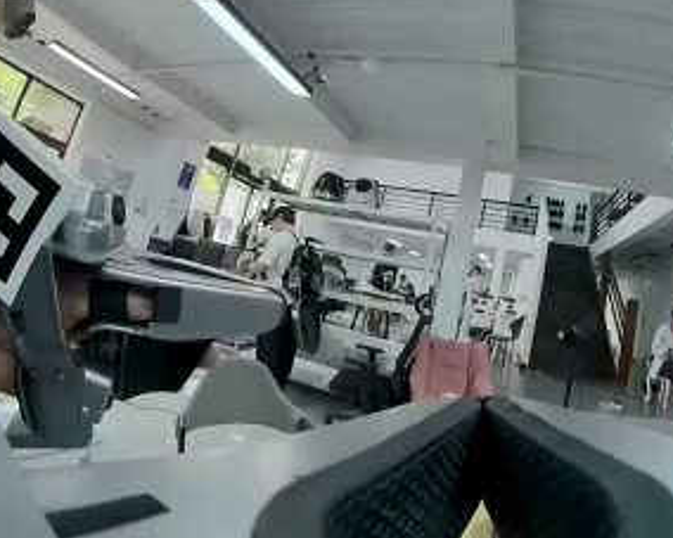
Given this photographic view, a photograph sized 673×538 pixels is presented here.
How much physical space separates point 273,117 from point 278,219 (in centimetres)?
221.5

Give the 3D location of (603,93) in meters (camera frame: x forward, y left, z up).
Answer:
(1.879, -1.811, 1.266)

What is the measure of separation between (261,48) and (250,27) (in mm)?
183

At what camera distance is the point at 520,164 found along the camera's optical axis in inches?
128.23

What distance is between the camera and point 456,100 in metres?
2.824

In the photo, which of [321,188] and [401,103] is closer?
[401,103]

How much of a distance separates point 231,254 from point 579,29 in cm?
322.0

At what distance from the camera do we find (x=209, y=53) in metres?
3.337

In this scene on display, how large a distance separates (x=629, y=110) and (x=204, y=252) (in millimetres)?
3804

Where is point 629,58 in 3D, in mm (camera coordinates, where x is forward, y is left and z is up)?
(1453, -1678, 1305)

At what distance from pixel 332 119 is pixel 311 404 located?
283.2 centimetres

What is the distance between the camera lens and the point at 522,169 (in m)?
3.251

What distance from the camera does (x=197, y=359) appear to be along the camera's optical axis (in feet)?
0.788

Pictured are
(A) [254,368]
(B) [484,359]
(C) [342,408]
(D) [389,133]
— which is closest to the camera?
(A) [254,368]

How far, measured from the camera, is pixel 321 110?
3628 millimetres

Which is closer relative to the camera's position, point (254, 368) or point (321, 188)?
point (254, 368)

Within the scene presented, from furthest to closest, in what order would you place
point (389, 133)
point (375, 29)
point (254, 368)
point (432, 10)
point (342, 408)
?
point (389, 133)
point (342, 408)
point (375, 29)
point (432, 10)
point (254, 368)

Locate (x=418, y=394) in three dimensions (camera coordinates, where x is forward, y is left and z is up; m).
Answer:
(2.563, -0.546, -0.923)

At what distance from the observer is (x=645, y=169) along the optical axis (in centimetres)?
255.3

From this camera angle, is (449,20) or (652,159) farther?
(652,159)

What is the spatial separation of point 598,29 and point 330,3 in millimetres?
1739

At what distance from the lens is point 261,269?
295.3 centimetres

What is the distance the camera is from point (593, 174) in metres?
2.862
